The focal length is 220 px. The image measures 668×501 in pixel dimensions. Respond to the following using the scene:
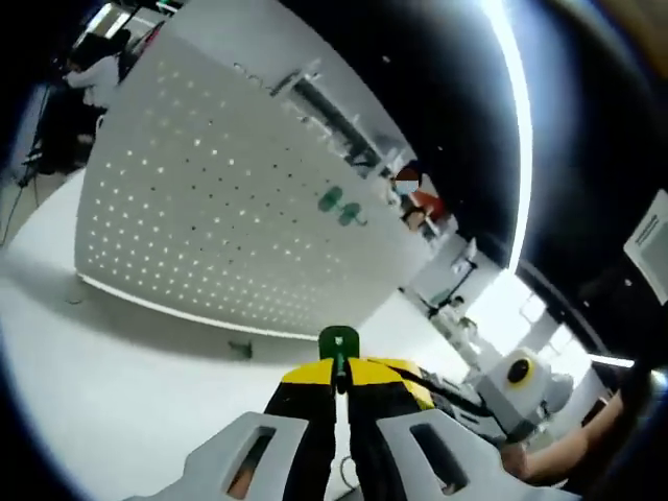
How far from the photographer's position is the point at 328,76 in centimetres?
211.1

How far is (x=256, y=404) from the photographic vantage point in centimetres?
28.9

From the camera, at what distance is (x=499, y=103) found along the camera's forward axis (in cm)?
139.3

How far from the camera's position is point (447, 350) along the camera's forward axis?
148.6cm

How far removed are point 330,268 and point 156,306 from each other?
34.2 centimetres

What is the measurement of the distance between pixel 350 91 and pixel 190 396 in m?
3.225

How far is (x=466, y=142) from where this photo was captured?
93.51 inches

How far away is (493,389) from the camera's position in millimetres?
131

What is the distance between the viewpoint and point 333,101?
1866 mm

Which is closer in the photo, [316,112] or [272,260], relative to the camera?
[272,260]

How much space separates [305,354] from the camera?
490mm

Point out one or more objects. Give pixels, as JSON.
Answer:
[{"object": "white tabletop", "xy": [95, 386]}]

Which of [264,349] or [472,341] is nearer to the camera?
[264,349]

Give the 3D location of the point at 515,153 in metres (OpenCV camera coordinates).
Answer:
(2.182, -1.250, 1.849)

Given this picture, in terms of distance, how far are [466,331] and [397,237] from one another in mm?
3459

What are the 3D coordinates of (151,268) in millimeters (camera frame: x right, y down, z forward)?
(-278, 19, 246)

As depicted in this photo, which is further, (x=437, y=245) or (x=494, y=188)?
(x=437, y=245)

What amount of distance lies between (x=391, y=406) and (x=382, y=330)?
3.118 feet
